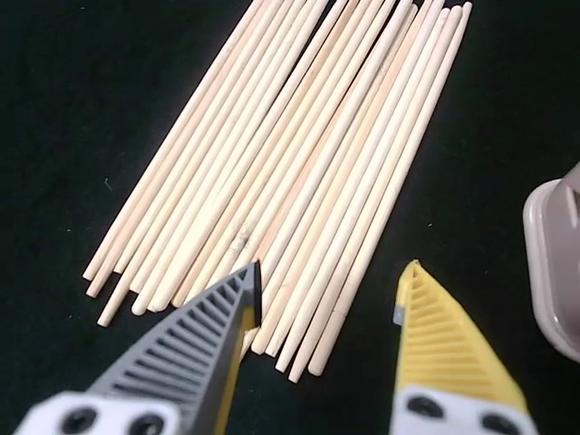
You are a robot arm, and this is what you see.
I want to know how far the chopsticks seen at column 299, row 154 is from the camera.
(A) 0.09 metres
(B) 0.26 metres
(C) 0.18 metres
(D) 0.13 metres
C
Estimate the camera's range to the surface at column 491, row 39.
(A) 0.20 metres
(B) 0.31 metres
A
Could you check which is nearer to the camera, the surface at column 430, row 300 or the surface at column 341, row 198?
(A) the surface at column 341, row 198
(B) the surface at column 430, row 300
B
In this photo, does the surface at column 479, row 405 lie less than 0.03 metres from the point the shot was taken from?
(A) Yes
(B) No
B
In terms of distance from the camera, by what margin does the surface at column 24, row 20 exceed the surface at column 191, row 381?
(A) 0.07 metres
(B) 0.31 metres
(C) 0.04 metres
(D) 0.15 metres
D
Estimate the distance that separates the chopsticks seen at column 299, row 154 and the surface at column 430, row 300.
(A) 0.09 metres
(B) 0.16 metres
A
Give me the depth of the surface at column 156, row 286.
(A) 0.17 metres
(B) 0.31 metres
A
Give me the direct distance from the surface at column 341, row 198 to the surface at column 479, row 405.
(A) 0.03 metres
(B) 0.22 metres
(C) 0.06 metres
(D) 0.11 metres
D
